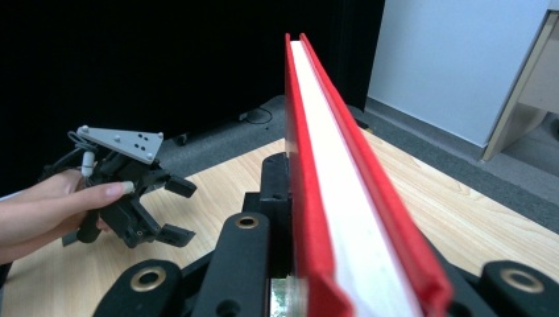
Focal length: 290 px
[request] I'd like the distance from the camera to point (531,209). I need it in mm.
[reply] About 1156 mm
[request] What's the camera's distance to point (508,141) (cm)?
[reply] About 146.4 cm
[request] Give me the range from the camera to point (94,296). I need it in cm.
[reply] About 32.5 cm
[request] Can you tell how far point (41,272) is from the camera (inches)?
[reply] About 13.9 in
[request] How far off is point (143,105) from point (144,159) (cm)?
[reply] About 113.5 cm
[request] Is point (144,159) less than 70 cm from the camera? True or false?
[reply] True
